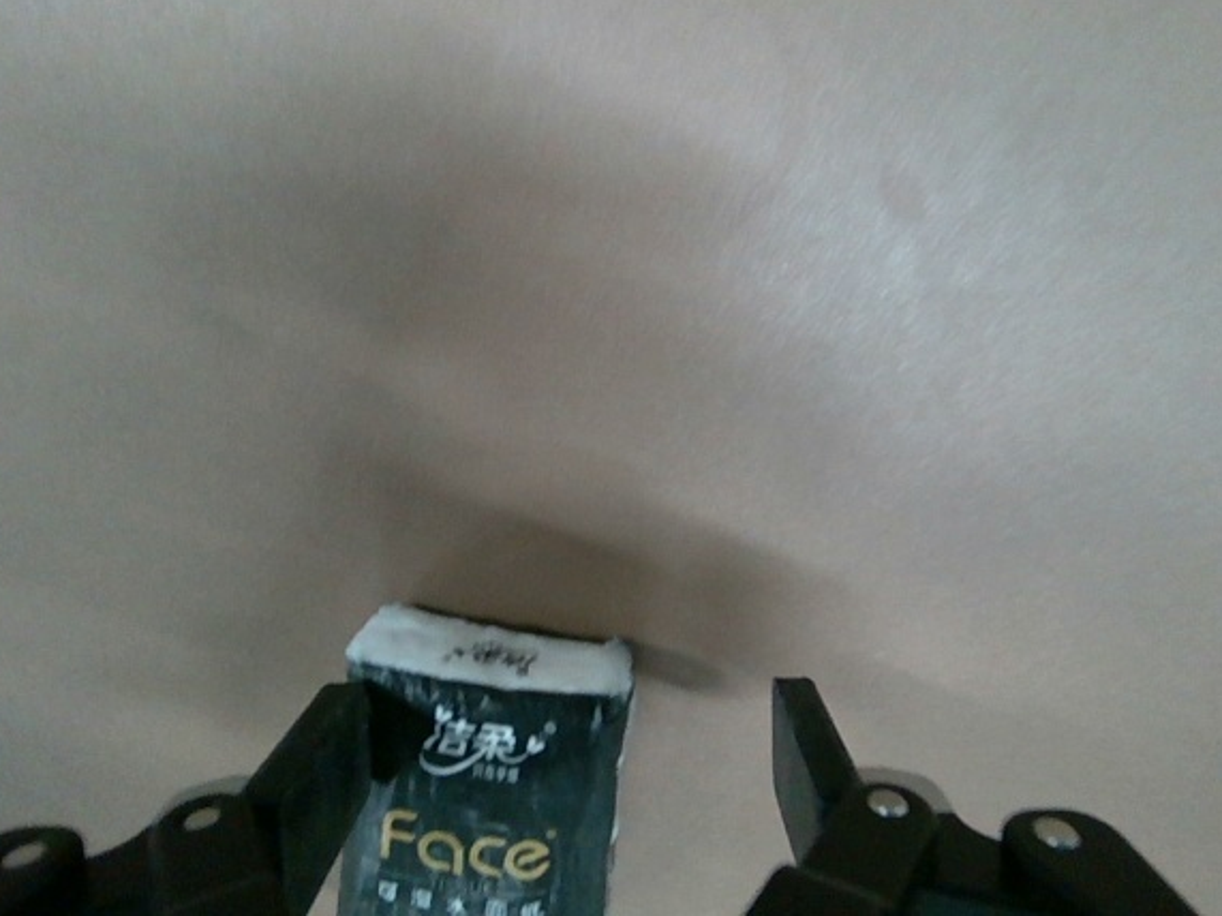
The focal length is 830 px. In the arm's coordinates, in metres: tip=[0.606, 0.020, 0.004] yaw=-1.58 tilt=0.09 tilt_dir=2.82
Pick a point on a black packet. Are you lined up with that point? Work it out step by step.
Black packet: pixel (493, 825)
Spot straight below the gripper: (569, 707)
Gap right in the picture ≈ -0.012 m
Gap up in the picture ≈ -0.010 m
Picture right, in the arm's axes = (cos(yaw), sin(yaw)) = (cos(-1.58), sin(-1.58)) = (-0.009, -1.000)
Picture up, in the arm's axes = (-sin(yaw), cos(yaw)) = (1.000, -0.009)
Move = gap right × picture right + gap up × picture up = -0.012 × (-0.009, -1.000) + (-0.010) × (1.000, -0.009) = (-0.010, 0.012) m
New position = tip + move = (0.606, 0.020) + (-0.010, 0.012) = (0.596, 0.032) m
Distance to move = √((-0.010)² + 0.012²) = 0.016 m
Lined up (within 0.02 m)? 0.016 < 0.02, so yes
